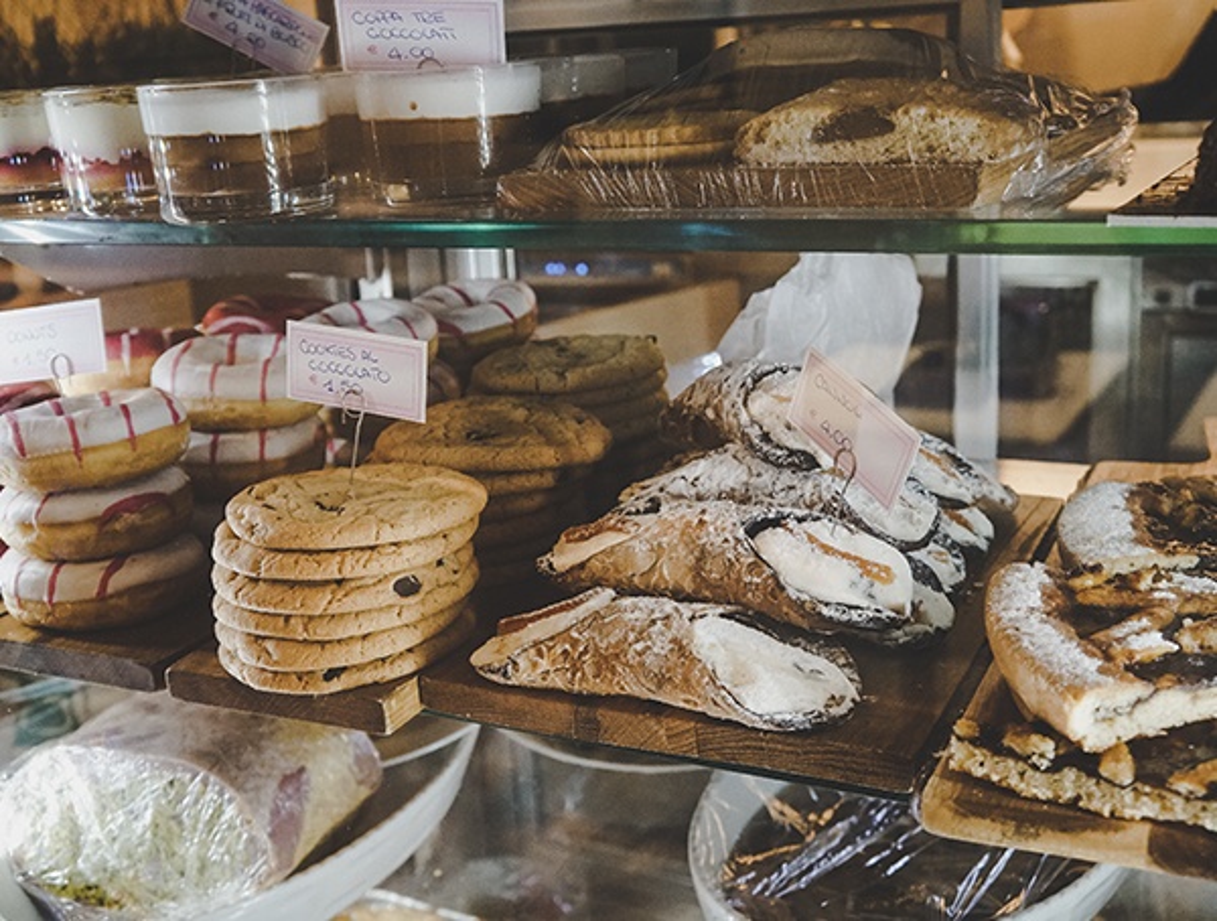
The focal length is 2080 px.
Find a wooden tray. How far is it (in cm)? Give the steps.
Position in the image: (822, 753)
Opposite edges: (433, 711), (980, 674)
Span in pixels = √((980 - 433)² + (711 - 674)²) = 548 px
True span ≈ 21.9 cm
Depth = focal length · true span / span in pixels = 2080 · 21.9 / 548 = 83.1 cm
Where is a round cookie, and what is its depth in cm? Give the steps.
Position in the image: (353, 506)
Opposite edges: (226, 518), (485, 496)
Span in pixels = √((485 - 226)² + (518 - 496)²) = 260 px
True span ≈ 11.2 cm
Depth = focal length · true span / span in pixels = 2080 · 11.2 / 260 = 89.6 cm
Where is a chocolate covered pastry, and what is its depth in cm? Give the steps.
Position in the image: (753, 567)
Opposite edges: (562, 534), (948, 603)
Span in pixels = √((948 - 562)² + (603 - 534)²) = 392 px
True span ≈ 16.3 cm
Depth = focal length · true span / span in pixels = 2080 · 16.3 / 392 = 86.5 cm
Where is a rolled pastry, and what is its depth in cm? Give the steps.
Position in the image: (674, 658)
Opposite edges: (487, 642), (856, 686)
Span in pixels = √((856 - 487)² + (686 - 642)²) = 372 px
True span ≈ 15.0 cm
Depth = focal length · true span / span in pixels = 2080 · 15.0 / 372 = 83.9 cm
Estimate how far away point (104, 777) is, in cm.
104.4
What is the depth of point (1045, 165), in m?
0.78
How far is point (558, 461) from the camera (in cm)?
96.5
